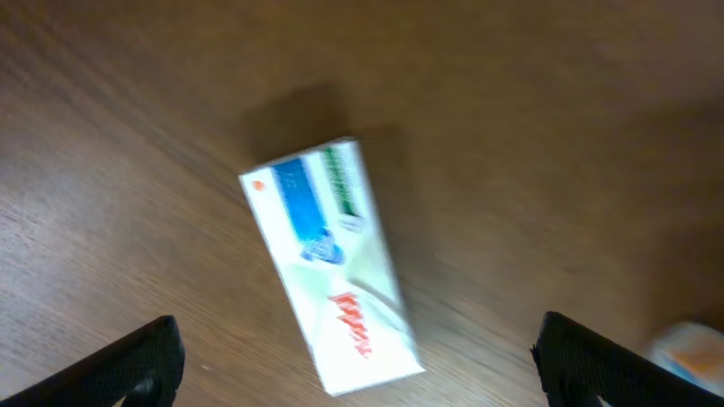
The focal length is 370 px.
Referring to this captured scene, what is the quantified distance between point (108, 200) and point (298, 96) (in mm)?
110

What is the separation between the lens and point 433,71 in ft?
0.577

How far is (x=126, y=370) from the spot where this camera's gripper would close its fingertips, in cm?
5.2

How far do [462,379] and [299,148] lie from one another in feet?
0.533

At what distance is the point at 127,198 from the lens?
0.604ft

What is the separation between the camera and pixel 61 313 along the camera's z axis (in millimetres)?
197

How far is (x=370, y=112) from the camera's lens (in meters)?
0.179

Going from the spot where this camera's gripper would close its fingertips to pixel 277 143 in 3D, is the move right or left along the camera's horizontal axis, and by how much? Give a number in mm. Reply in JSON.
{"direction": "left", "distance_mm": 41}

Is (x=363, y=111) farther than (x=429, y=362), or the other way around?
(x=429, y=362)

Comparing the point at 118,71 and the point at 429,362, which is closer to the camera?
the point at 118,71

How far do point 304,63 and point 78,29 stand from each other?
0.104 m

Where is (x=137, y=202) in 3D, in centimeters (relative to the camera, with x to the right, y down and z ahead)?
(-11.4, -0.1, 18.5)

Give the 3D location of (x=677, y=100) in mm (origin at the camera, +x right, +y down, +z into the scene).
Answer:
(158, -52, 183)

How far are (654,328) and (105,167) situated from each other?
0.313 m

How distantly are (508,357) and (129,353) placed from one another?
201 mm

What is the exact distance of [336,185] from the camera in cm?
15.9

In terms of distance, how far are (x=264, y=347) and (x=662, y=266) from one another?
0.748 ft

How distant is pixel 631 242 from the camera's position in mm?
199

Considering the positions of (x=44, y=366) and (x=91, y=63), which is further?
(x=44, y=366)

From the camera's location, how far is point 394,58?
0.570 ft

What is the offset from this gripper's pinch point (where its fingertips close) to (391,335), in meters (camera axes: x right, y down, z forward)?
(0.015, 0.030, 0.082)

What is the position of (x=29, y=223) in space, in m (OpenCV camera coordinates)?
(-0.170, 0.010, 0.185)

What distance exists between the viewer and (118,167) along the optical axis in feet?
0.593

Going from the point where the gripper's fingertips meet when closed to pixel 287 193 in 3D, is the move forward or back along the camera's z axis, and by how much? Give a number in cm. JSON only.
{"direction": "forward", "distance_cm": 6.5}

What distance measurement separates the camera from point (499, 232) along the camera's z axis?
0.641 ft
